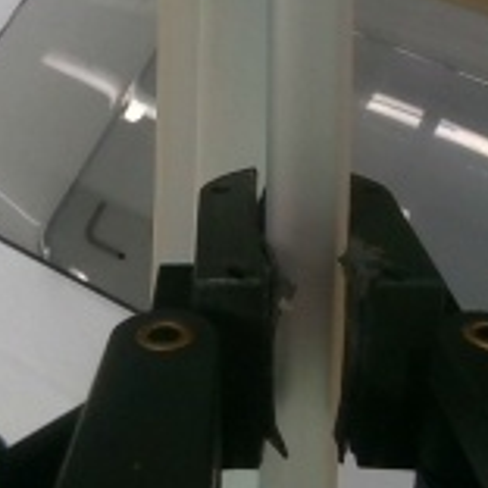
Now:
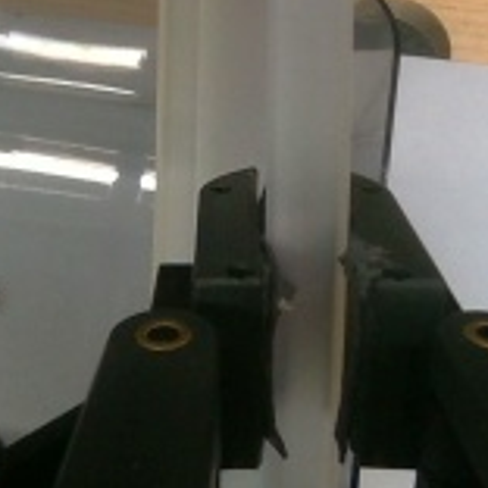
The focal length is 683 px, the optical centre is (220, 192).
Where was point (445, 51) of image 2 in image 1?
out of view
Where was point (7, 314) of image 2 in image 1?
hidden
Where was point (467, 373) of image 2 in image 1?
on the gripper
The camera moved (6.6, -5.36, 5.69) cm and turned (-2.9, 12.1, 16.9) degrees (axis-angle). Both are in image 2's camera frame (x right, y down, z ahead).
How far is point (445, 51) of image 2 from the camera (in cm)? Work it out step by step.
Same point in image 1: out of view, so can't triangulate
Depth by eye: about 28.7 cm
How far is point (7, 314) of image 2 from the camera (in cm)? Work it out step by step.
Same point in image 1: hidden, so can't triangulate
Depth by eye: about 23.9 cm
